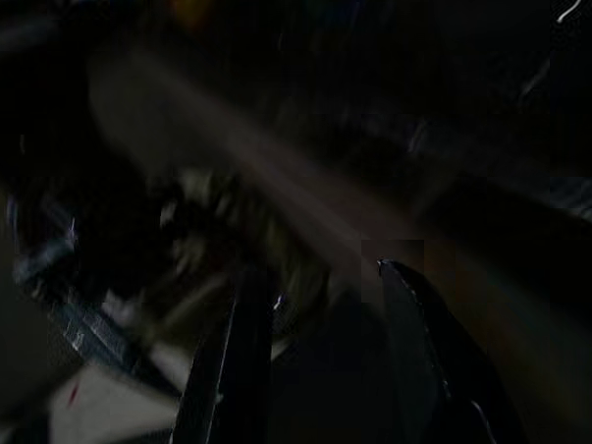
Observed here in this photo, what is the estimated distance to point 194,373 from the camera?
7.5cm

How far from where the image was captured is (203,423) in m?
0.07

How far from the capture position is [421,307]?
8.2 cm

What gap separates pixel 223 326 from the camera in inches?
3.08
